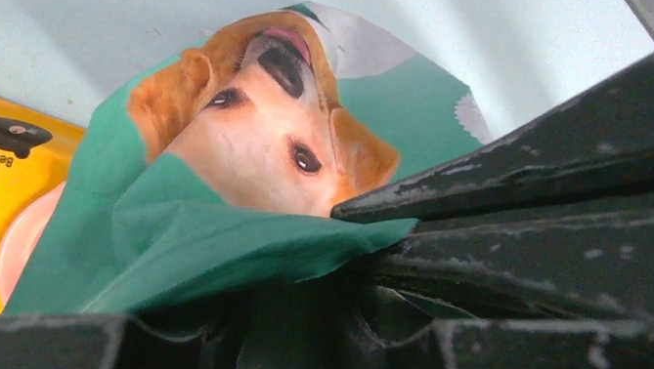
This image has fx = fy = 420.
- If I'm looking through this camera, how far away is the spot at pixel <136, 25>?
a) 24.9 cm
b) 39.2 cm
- b)
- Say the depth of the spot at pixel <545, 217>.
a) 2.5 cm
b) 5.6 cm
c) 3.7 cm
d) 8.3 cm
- b)
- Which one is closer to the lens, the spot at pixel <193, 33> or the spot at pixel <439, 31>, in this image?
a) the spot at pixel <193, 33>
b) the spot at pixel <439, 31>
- a)
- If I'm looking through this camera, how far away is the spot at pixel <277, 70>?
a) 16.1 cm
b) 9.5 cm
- a)
